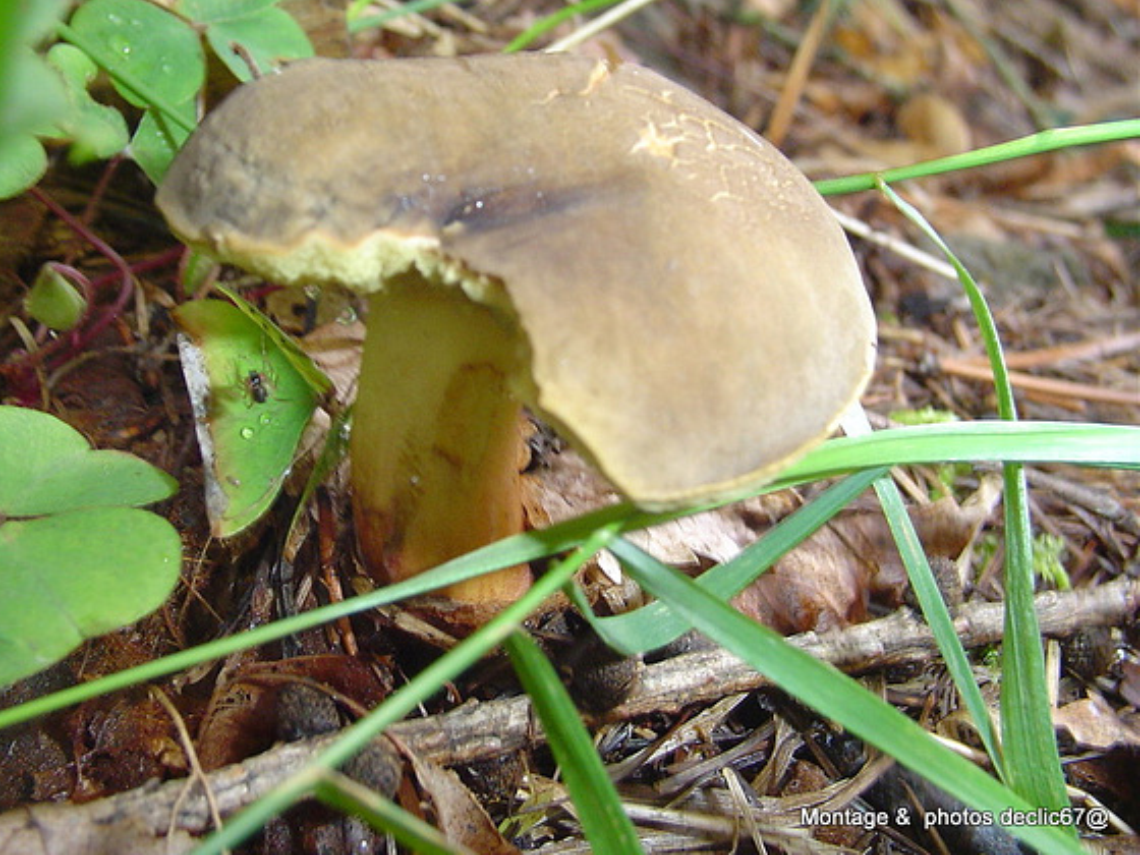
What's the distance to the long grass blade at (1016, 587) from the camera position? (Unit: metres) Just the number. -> 0.118
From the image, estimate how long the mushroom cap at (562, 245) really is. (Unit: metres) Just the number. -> 0.056
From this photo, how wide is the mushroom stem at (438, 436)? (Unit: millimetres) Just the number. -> 16
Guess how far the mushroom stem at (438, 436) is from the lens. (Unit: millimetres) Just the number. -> 119
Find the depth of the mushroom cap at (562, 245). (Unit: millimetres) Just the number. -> 99
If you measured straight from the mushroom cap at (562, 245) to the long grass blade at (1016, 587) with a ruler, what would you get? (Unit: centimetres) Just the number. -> 5.5
